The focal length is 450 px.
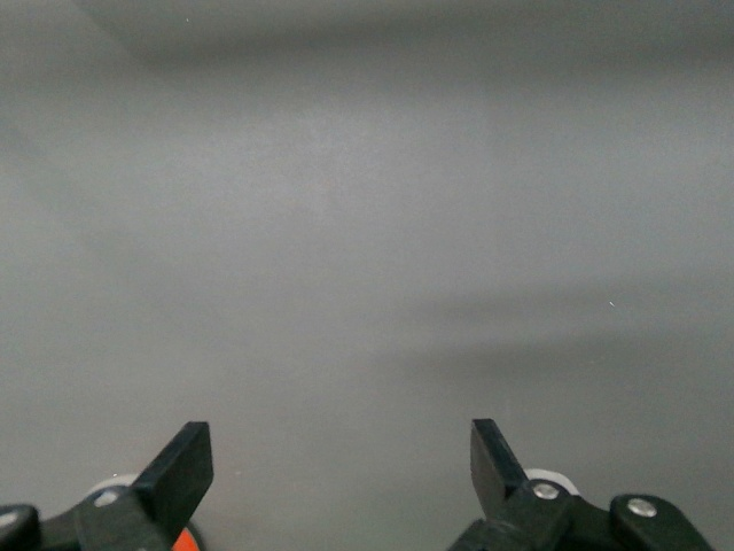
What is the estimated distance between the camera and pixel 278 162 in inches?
21.78

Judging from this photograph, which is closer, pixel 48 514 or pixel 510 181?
pixel 510 181

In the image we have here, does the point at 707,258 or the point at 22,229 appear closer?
the point at 707,258

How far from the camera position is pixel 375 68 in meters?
0.527

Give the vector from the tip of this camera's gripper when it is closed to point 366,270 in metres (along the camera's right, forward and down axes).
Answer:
(0.005, 0.402, -0.075)

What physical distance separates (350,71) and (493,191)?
8.82 inches

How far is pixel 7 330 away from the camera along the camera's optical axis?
617 millimetres

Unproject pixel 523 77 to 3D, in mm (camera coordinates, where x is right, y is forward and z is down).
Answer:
(179, 516, -237)

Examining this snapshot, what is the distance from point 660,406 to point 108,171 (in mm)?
773

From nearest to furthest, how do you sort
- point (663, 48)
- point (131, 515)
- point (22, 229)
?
1. point (131, 515)
2. point (663, 48)
3. point (22, 229)

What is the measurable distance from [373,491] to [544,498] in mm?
568

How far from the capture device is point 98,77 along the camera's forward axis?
21.77 inches

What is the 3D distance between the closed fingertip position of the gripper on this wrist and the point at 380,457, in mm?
477

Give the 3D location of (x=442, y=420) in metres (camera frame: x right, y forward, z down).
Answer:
(0.095, 0.591, 0.186)

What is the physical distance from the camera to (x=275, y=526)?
63.4 cm

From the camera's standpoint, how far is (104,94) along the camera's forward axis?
556mm

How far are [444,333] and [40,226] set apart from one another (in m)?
0.555

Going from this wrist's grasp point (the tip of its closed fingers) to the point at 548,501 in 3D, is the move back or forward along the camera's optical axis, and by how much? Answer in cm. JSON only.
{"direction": "back", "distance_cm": 6.3}

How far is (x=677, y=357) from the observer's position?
1.819 ft

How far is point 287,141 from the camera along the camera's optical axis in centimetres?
54.8

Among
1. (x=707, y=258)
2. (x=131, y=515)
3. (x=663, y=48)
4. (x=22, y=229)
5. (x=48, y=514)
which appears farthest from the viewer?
(x=48, y=514)

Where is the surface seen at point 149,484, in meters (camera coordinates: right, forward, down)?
(-0.057, 0.114, 0.053)

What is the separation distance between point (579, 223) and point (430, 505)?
0.424 m

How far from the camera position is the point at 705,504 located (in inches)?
22.90

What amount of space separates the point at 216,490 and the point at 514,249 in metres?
0.530

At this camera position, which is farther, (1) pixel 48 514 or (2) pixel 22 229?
(1) pixel 48 514

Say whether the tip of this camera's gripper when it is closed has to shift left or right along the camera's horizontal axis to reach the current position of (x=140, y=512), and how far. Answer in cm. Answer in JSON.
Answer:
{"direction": "left", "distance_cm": 4.2}
